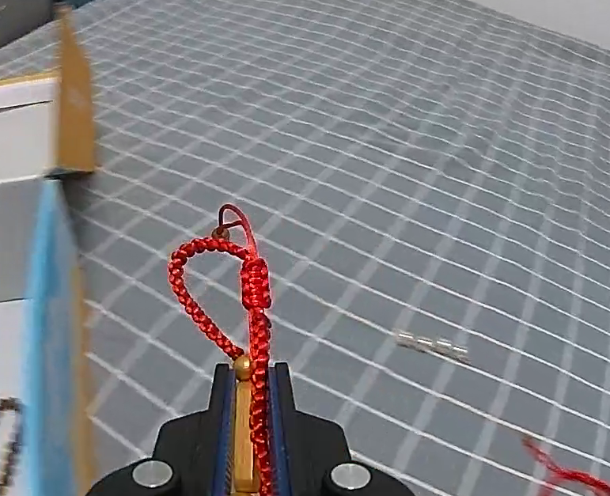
[request] I want the one farther from the camera, the spot at <94, 390> or the spot at <137, 122>.
[reply] spot at <137, 122>
[request] Give a pixel on the bed sheet, and its distance along the optical axis in centimetres.
[reply] <399, 157>, 58.1 cm
[request] depth of the spot at <140, 383>
(Unit: centimetres)
[reply] 31.9
